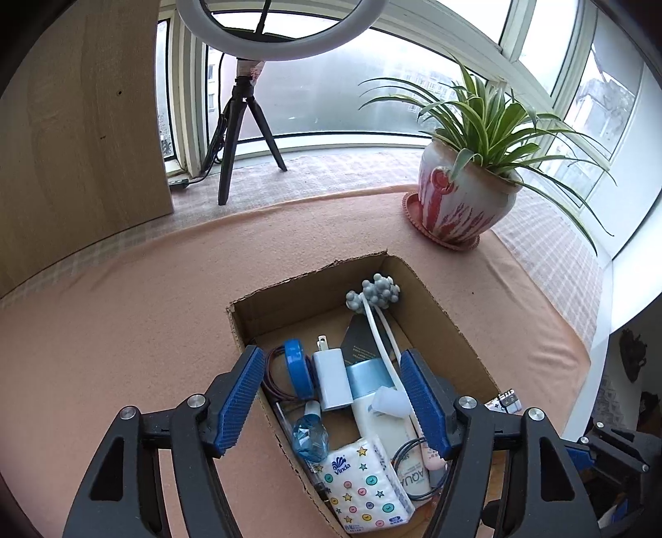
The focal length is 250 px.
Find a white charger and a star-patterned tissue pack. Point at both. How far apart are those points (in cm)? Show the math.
White charger: pixel (331, 379), depth ≈ 18.4 cm
Star-patterned tissue pack: pixel (364, 484), depth ≈ 13.1 cm
Gap in the image plane ≈ 6.6 cm
Depth gap = 18.4 - 13.1 = 5.3 cm
Straight-line distance = √(gap in the image plane² + depth gap²) = √(6.6² + 5.3²) = 8.5 cm
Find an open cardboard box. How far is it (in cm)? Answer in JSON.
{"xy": [443, 318], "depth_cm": 21.4}
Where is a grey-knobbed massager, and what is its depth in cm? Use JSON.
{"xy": [377, 290], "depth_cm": 22.5}
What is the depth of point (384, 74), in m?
0.442
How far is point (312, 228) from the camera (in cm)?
33.9
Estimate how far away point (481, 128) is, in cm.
20.2
